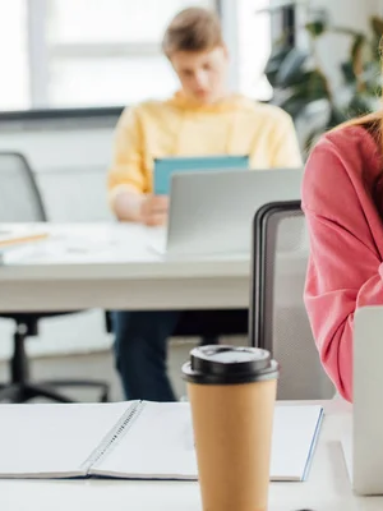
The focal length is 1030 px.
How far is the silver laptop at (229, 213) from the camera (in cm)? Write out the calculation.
Opposite edges: (169, 200), (299, 197)
True span ≈ 25.9 cm
Span in the image = √((299 - 169)² + (200 - 197)²) = 130 px
Depth = focal length × true span / span in the image = 1030 × 25.9 / 130 = 205.2 cm
